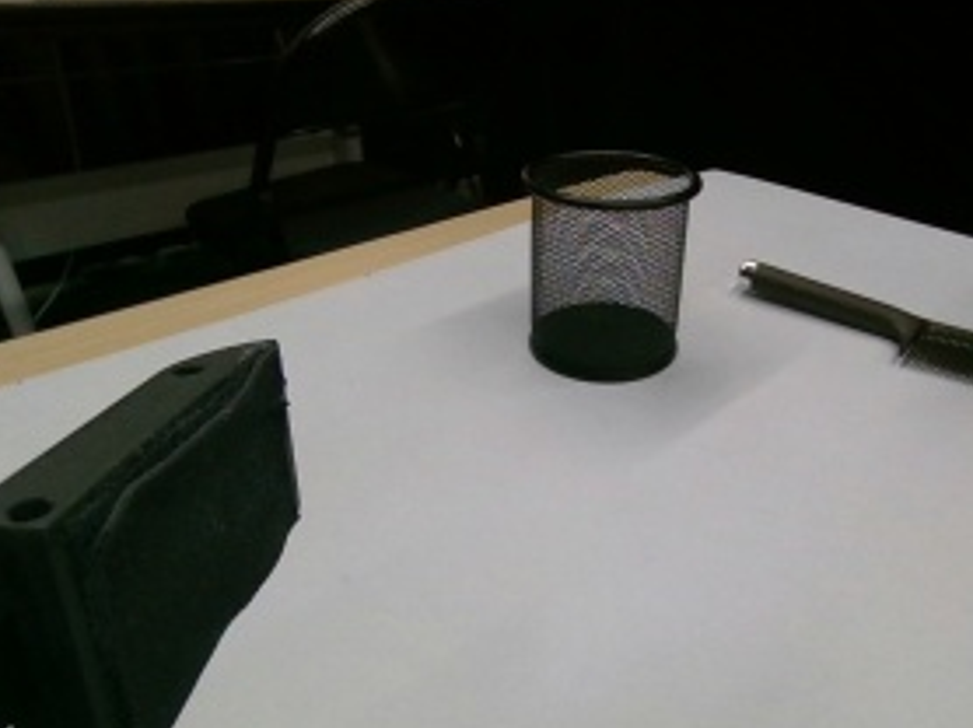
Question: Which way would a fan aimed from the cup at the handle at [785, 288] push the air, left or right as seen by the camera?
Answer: right

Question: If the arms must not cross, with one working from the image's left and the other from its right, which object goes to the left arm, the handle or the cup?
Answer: the cup

